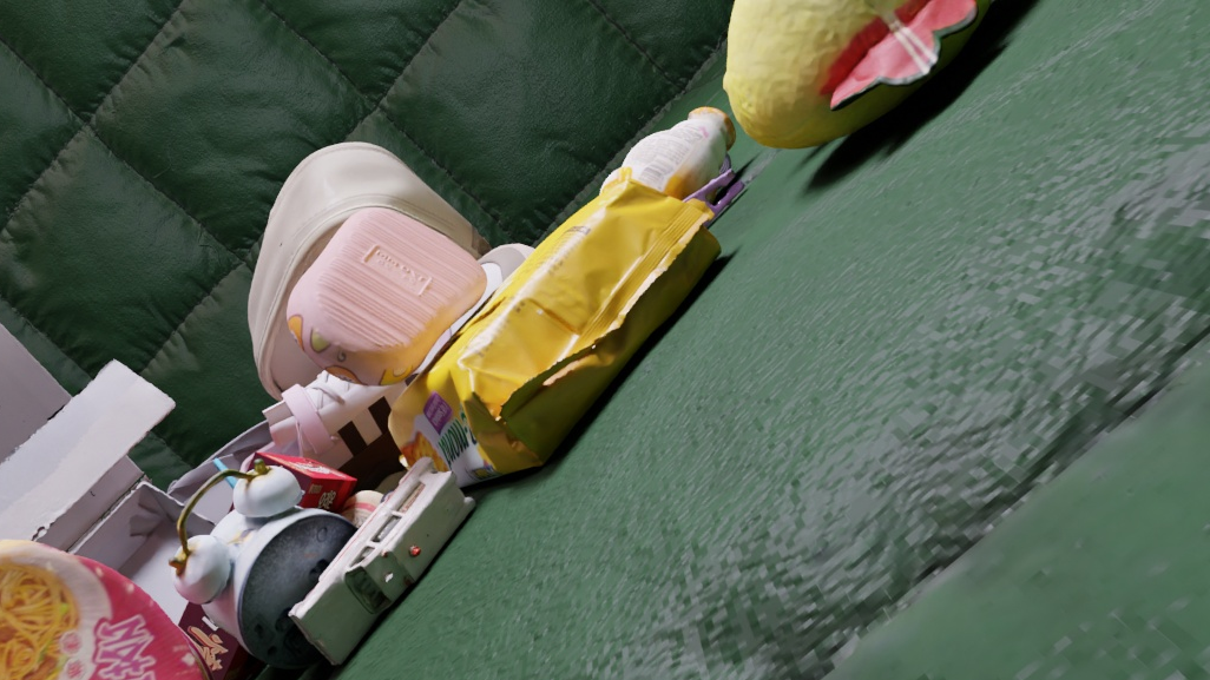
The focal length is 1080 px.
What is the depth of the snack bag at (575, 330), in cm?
60.3
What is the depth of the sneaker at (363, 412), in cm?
80.2
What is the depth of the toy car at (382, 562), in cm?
54.4
